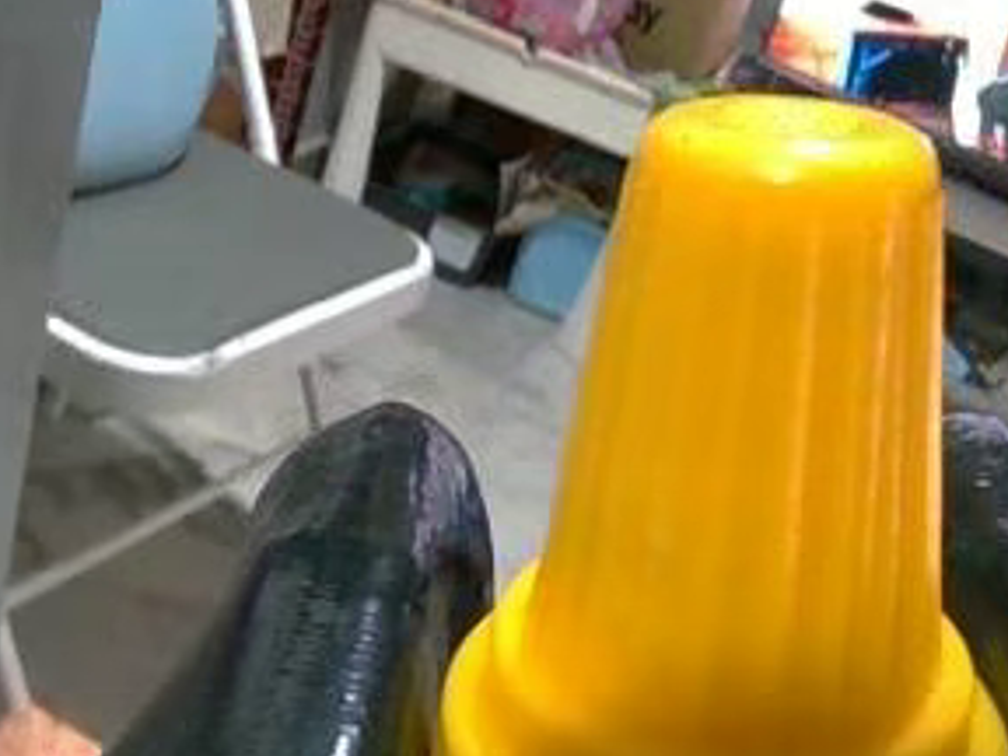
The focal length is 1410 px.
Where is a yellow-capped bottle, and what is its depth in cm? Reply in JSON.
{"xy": [719, 698], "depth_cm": 6.1}
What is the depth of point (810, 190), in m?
0.06
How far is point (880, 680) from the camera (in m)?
0.06
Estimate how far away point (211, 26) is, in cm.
109.6
